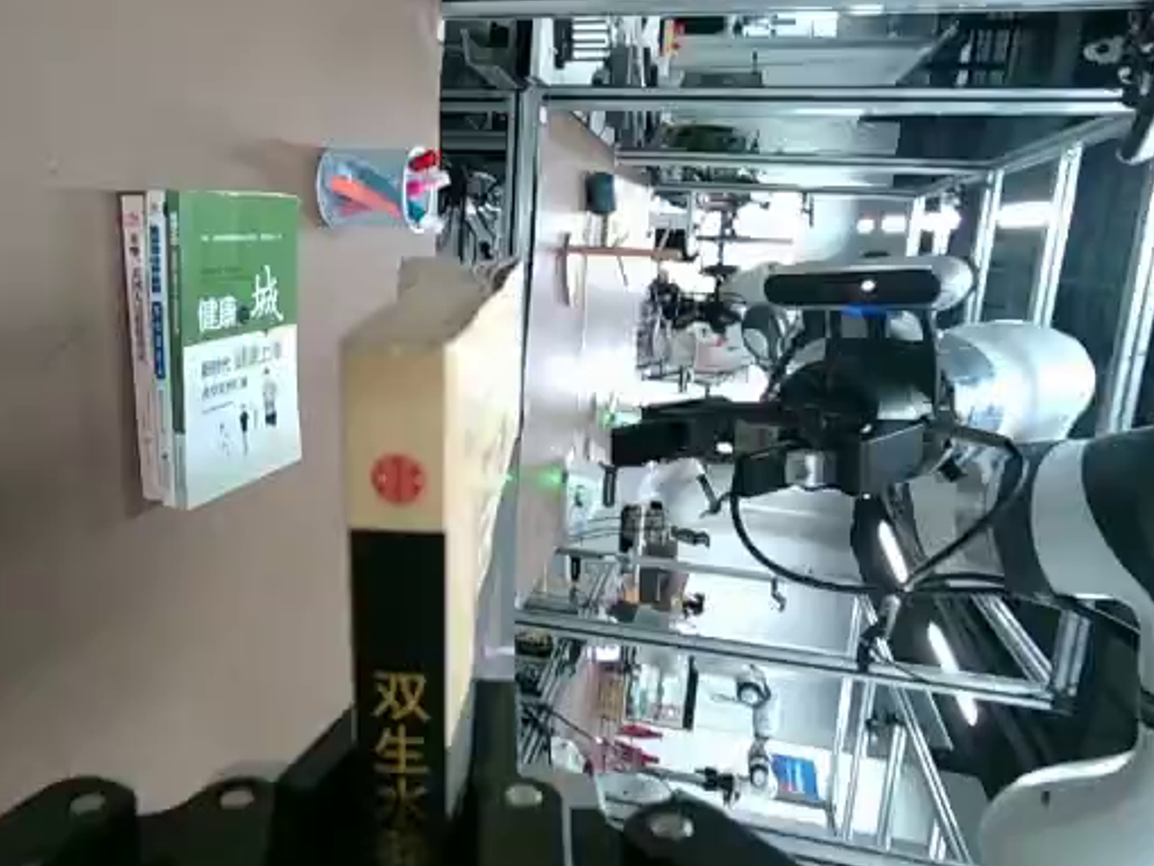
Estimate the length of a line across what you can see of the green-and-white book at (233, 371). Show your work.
Physical size ≈ 23.6 cm
Edges: (232, 193), (234, 488)
Size in the image = √((234 − 232)² + (488 − 193)²) = 295 px
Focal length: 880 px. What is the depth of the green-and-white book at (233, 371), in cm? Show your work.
Distance = focal length × physical size ÷ size in the image = 880 × 23.6 ÷ 295 = 70.4 cm
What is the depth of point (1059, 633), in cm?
172.3
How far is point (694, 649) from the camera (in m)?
2.056
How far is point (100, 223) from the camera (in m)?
0.603
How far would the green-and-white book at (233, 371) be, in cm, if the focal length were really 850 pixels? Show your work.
Distance = focal length × physical size ÷ size in the image = 850 × 23.6 ÷ 295 = 68.0 cm
